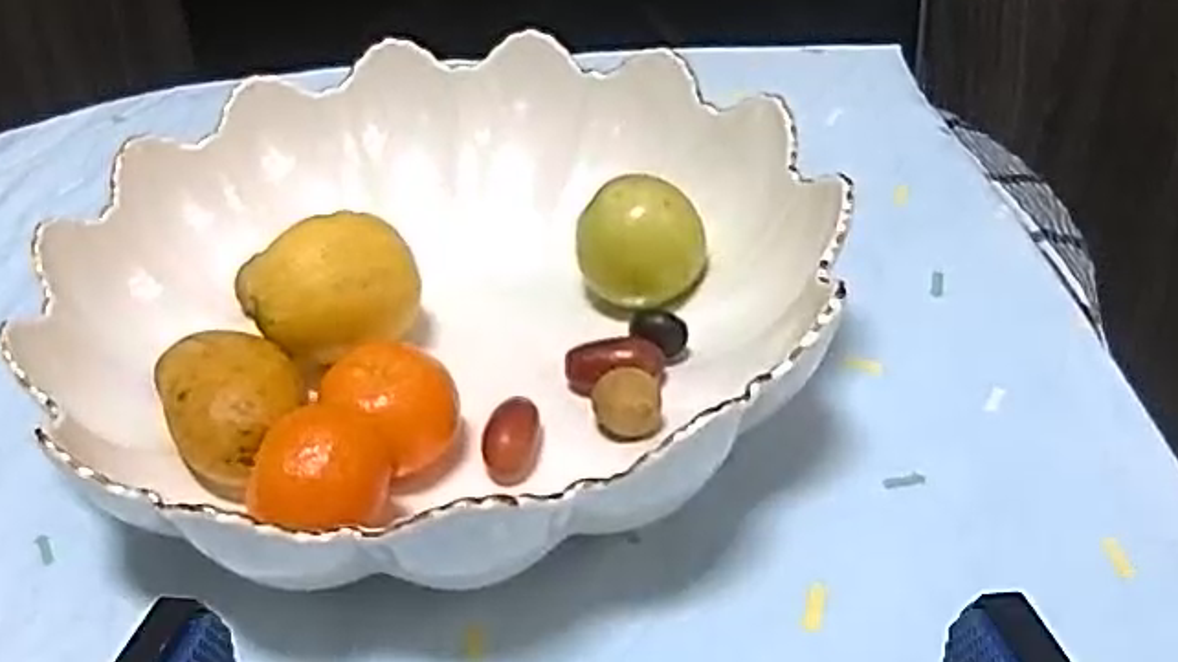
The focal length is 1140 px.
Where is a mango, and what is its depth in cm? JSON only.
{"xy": [228, 404], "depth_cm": 33.6}
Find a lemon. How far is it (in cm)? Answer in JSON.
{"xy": [327, 279], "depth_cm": 37.0}
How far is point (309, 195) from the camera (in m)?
0.46
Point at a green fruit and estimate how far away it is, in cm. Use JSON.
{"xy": [639, 235], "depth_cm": 39.9}
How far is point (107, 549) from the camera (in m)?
0.34
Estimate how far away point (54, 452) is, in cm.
28.3
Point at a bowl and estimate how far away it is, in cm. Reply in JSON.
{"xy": [461, 140], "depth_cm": 47.5}
